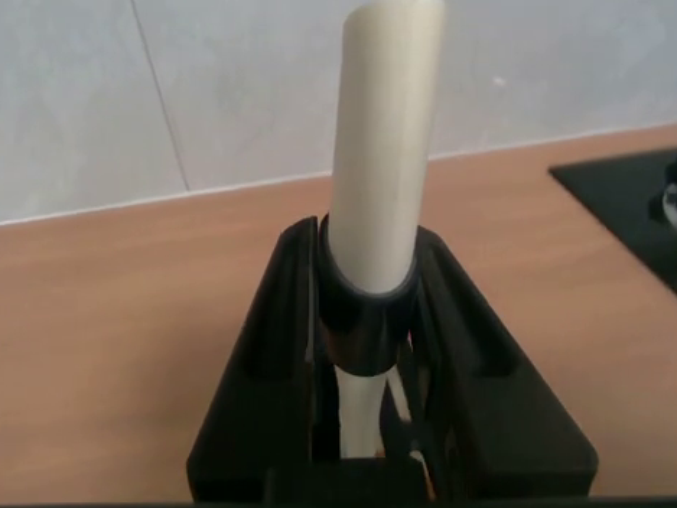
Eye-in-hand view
Who's closer to the camera, pixel <674, 272> or pixel <162, 471>?
Answer: Pretty sure it's pixel <162, 471>.
How much is the distance from pixel <168, 491> to pixel <162, 471>? (in millimetres)
Answer: 19 millimetres or so.
Let me know the depth of pixel <65, 260>. (in millimetres)
Answer: 545 millimetres or so.
Depth estimate for pixel <2, 233>, please. (in millimetres)
Answer: Pixel <2, 233> sits about 582 millimetres away.
in the picture how much farther away pixel <464, 134> is than pixel <168, 491>
(in millimetres)
Answer: Around 390 millimetres, I think.
